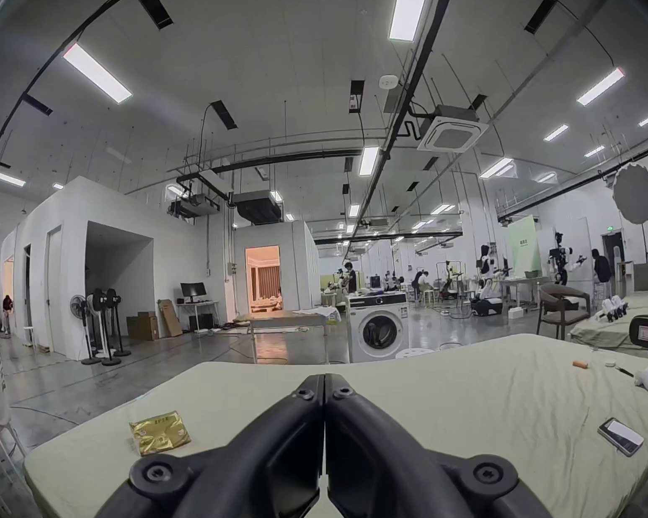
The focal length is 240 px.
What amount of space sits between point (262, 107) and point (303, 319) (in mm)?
5278

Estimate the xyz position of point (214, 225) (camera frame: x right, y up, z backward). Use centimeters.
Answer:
(-331.8, 103.5, -668.2)

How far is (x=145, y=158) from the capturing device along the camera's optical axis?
5.751 m

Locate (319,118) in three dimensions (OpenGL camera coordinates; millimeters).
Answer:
(-116, 3731, -5625)

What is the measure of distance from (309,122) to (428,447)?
6776 millimetres

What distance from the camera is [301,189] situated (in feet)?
30.276

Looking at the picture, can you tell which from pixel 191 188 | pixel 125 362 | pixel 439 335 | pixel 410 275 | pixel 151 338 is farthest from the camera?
pixel 410 275

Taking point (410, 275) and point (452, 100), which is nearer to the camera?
point (452, 100)

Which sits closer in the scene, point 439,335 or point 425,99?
point 439,335

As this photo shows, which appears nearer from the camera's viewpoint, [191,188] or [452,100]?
[452,100]

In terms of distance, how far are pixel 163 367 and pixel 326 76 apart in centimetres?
607.6

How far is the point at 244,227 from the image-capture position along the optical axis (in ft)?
24.140

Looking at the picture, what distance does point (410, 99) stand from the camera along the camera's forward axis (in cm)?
294.9

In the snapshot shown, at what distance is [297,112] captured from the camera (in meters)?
5.292

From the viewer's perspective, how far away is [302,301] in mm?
7097

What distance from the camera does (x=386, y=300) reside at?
2242 millimetres

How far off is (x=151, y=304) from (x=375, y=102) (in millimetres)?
7189

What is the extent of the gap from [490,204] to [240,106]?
7.839 m

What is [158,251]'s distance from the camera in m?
4.756

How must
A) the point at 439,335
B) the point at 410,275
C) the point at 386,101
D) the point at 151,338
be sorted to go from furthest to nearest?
the point at 410,275 > the point at 386,101 > the point at 151,338 > the point at 439,335

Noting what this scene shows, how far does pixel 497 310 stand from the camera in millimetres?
4124

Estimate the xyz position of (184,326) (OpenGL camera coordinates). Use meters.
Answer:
(-3.591, -1.698, -5.236)

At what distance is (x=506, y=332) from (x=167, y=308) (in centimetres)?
671.0
